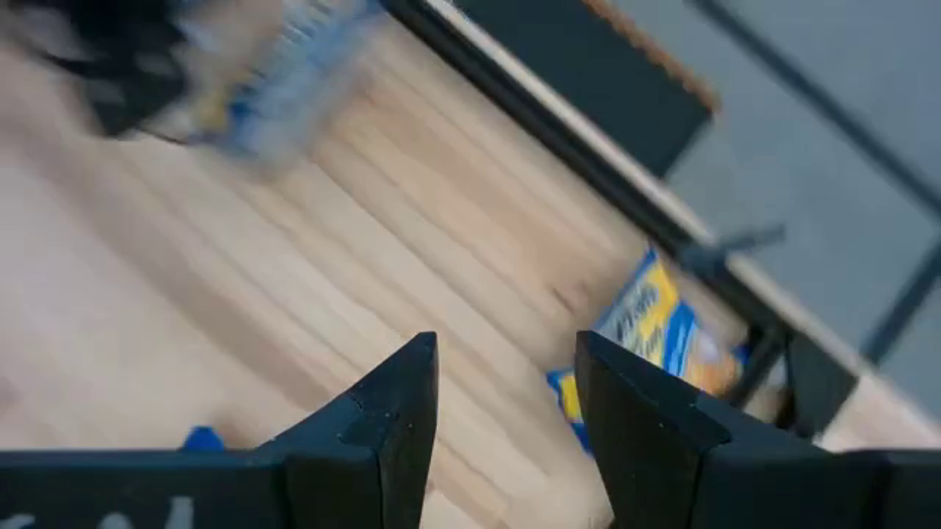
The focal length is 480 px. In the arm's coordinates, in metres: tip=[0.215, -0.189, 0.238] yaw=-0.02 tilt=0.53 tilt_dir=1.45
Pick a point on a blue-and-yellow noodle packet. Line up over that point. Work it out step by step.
Blue-and-yellow noodle packet: pixel (649, 322)
Where the gripper would land: (461, 348)
Gap right in the image: about 0.132 m
Gap up in the image: about 0.019 m
Image right, in the arm's axes = (cos(yaw), sin(yaw)) = (cos(-0.02), sin(-0.02)) = (1.000, -0.020)
Image up, in the arm's axes = (-sin(yaw), cos(yaw)) = (0.020, 1.000)
Move = gap right * image right + gap up * image up = 0.132 * (1.000, -0.020) + 0.019 * (0.020, 1.000) = (0.132, 0.016) m
Goal = tip + move = (0.215, -0.189) + (0.132, 0.016) = (0.347, -0.173) m
Distance to move = sqrt(0.132^2 + 0.016^2) = 0.133 m
Lined up before the move (within 0.02 m)? 0.133 >= 0.02, so no
